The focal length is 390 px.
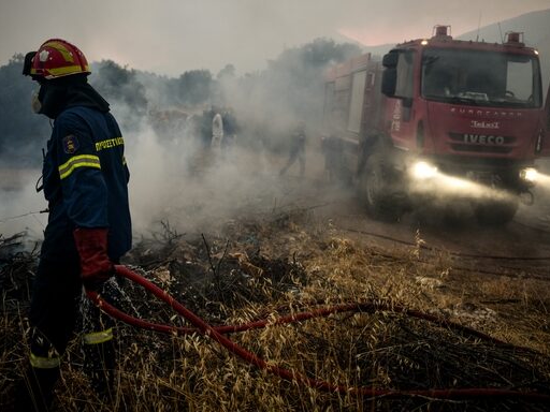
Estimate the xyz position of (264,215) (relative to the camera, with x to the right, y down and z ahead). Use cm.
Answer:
(-19, 17, 744)

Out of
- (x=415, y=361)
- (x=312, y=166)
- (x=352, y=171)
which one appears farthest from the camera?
(x=312, y=166)

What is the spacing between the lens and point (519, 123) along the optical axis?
252 inches

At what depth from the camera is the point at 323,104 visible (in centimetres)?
1300

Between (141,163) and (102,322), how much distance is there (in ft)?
28.9

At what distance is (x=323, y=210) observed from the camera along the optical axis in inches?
333

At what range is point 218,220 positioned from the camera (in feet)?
22.8

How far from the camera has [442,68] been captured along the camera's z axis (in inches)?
258

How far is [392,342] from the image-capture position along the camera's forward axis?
98.9 inches

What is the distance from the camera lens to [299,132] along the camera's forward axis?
12.0 metres

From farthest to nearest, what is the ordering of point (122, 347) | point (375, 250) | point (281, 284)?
point (375, 250) > point (281, 284) > point (122, 347)

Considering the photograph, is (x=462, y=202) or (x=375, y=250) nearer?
(x=375, y=250)

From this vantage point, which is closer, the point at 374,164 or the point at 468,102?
the point at 468,102

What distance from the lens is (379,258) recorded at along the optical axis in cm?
549

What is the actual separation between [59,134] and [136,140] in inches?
388

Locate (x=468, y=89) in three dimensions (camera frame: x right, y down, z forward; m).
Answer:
(3.18, -1.91, 6.50)

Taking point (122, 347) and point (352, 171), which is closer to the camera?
point (122, 347)

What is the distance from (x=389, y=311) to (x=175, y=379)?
1369 millimetres

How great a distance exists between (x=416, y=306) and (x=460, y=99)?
418cm

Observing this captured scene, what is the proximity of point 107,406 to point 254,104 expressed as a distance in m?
15.6

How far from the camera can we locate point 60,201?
7.34 ft

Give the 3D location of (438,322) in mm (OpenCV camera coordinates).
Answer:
(1086, 773, 2626)

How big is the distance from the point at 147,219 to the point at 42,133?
8.68 m
